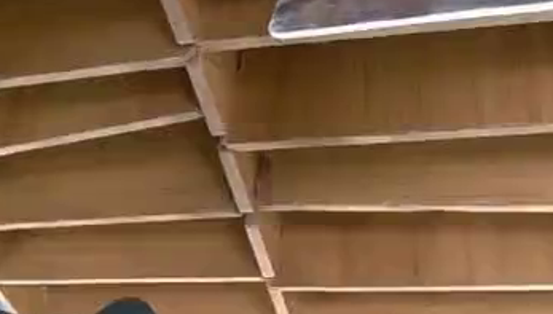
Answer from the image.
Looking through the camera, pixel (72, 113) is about 19 cm away.
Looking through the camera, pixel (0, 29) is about 19 cm away.
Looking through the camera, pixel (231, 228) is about 22 cm away.
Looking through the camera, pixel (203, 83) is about 16 cm away.
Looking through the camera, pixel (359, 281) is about 20 cm away.
